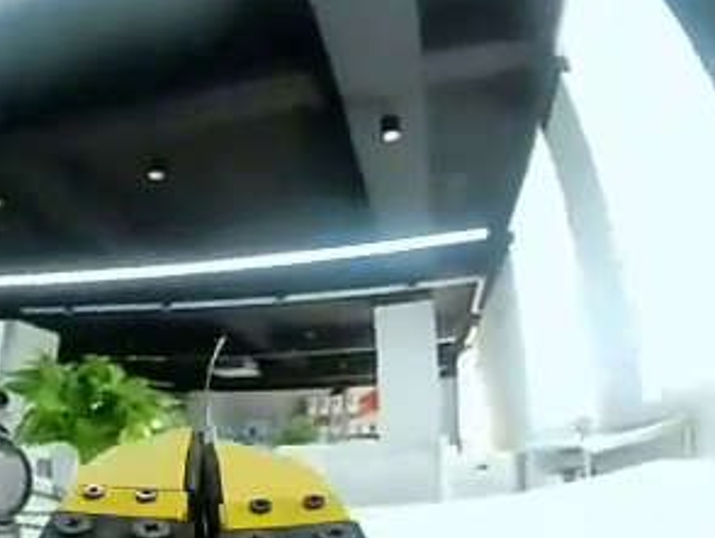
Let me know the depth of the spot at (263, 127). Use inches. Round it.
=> Around 117 inches.
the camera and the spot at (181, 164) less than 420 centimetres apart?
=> Yes.
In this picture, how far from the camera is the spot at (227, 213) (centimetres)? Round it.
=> Around 374 centimetres.
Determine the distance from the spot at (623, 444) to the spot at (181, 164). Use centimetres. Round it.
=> Around 296 centimetres.
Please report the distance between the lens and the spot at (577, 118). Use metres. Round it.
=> Around 2.48 metres.
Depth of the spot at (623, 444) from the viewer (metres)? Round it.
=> Around 1.49 metres.
